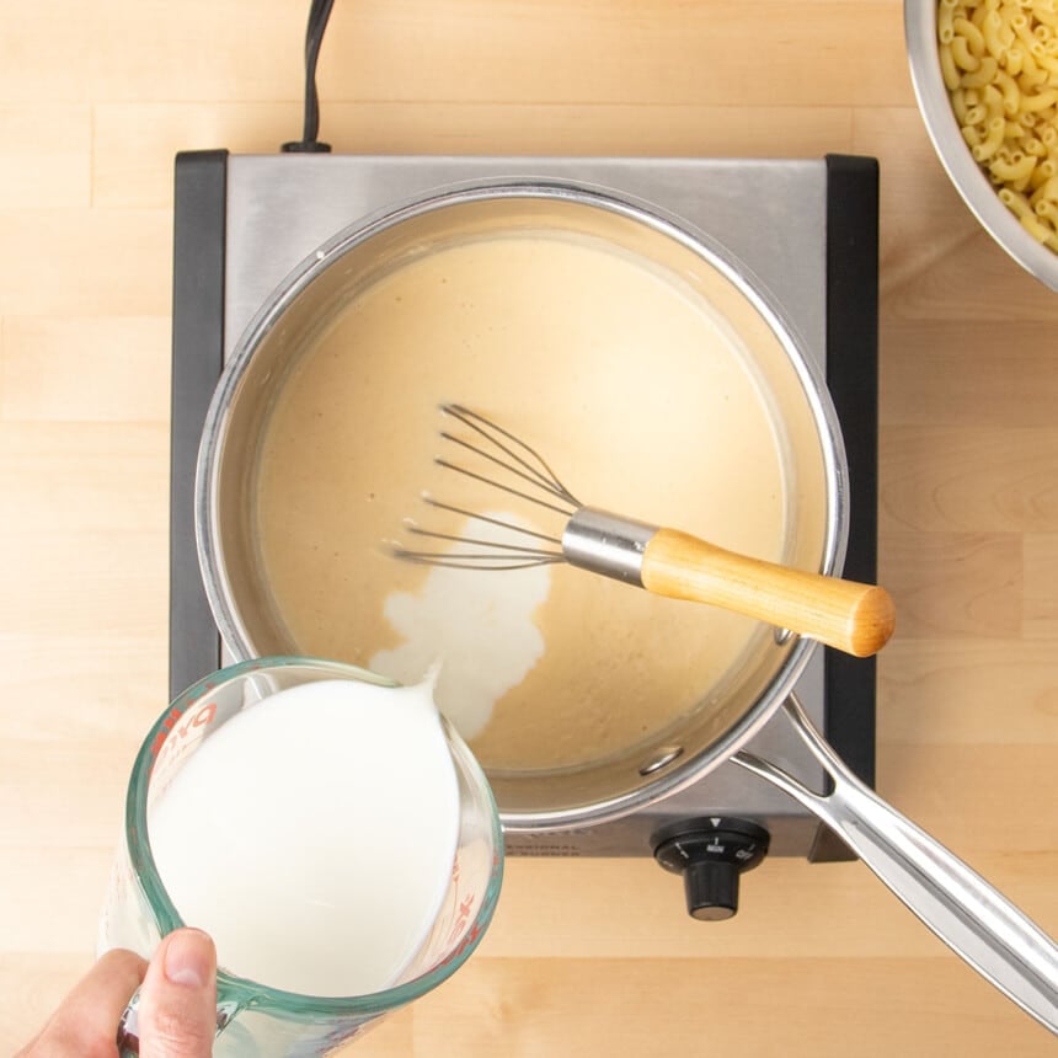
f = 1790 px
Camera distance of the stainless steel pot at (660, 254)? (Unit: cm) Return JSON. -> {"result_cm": 68.1}
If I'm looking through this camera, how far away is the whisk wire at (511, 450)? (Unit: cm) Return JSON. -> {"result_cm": 70.6}
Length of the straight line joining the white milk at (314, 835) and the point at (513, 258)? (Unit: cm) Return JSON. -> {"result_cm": 25.9}
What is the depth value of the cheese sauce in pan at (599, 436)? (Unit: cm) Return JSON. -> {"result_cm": 70.5}
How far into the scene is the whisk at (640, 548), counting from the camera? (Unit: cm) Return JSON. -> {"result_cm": 60.5}
